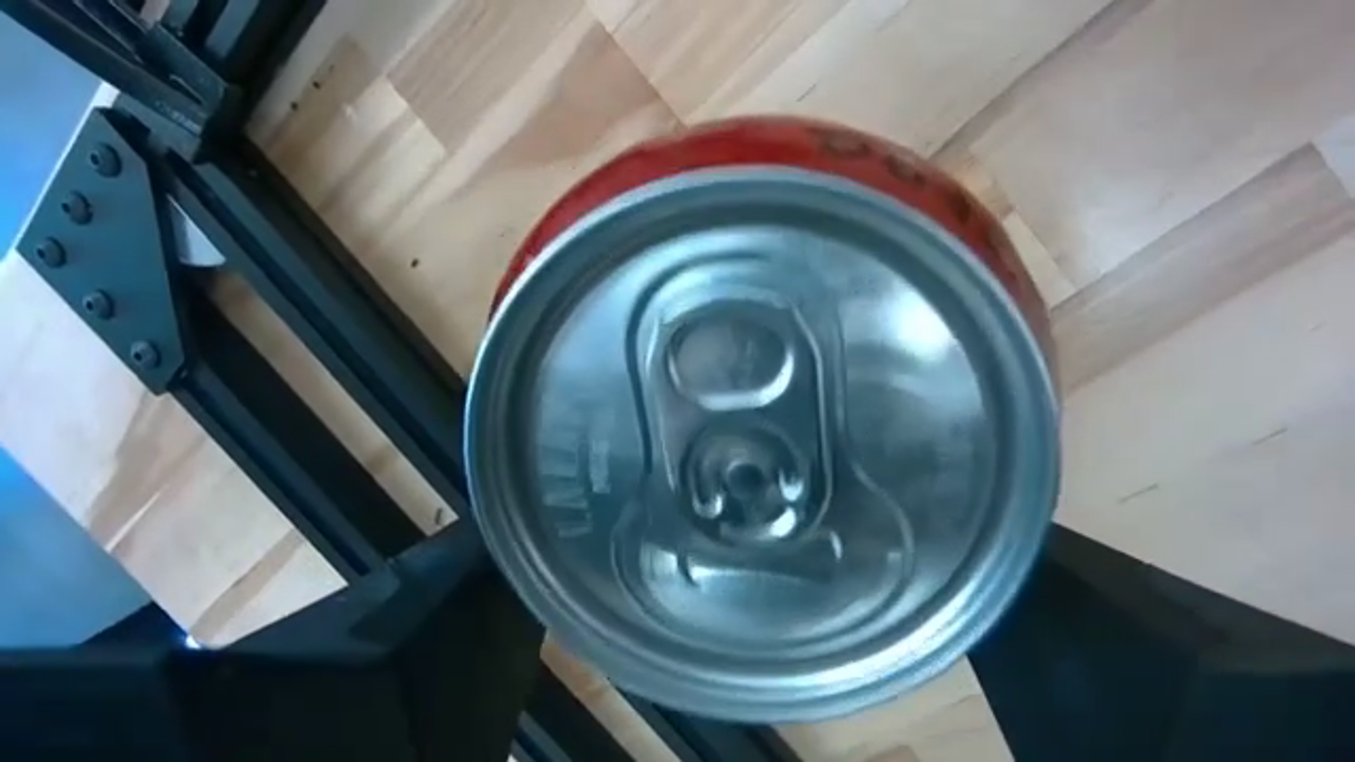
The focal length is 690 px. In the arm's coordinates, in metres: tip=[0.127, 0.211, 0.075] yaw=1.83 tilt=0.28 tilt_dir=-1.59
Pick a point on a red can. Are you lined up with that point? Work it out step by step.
Red can: at (765, 403)
Going straight down, the gripper lands at: (746, 506)
Gap right in the image: about 0.008 m
Gap up in the image: about 0.028 m
Image right, in the arm's axes = (cos(yaw), sin(yaw)) = (cos(1.83), sin(1.83)) = (-0.256, 0.967)
Image up, in the arm's axes = (-sin(yaw), cos(yaw)) = (-0.967, -0.256)
Move = gap right * image right + gap up * image up = 0.008 * (-0.256, 0.967) + 0.028 * (-0.967, -0.256) = (-0.029, 0.001) m
New position = tip + move = (0.127, 0.211) + (-0.029, 0.001) = (0.098, 0.212) m
Length of the move = sqrt((-0.029)^2 + 0.001^2) = 0.029 m
Lined up (within 0.02 m)? 0.029 >= 0.02, so no
